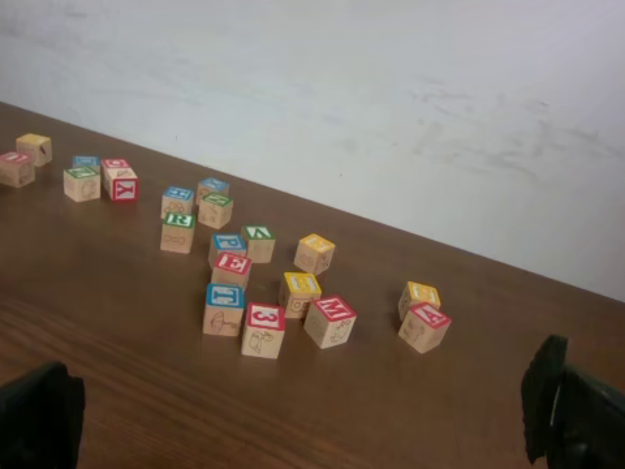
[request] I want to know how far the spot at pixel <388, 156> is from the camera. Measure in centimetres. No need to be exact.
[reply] Roughly 59 cm.
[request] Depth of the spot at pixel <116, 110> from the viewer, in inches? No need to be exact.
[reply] Roughly 26 in.
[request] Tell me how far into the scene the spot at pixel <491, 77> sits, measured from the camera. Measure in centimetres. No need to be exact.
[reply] Roughly 52 cm.
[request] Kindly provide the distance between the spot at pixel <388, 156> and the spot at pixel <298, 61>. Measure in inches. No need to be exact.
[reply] Roughly 7 in.
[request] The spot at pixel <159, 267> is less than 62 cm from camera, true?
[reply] Yep.
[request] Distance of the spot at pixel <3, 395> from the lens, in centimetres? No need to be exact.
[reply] Roughly 7 cm.
